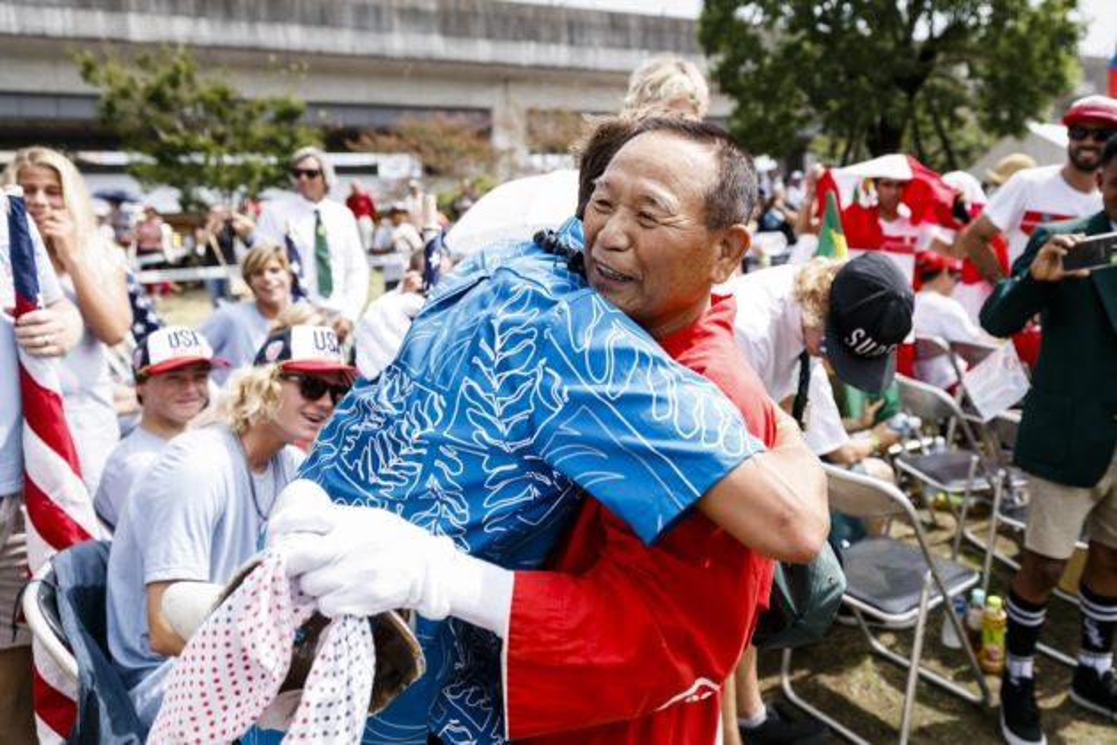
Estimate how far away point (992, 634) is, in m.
3.393
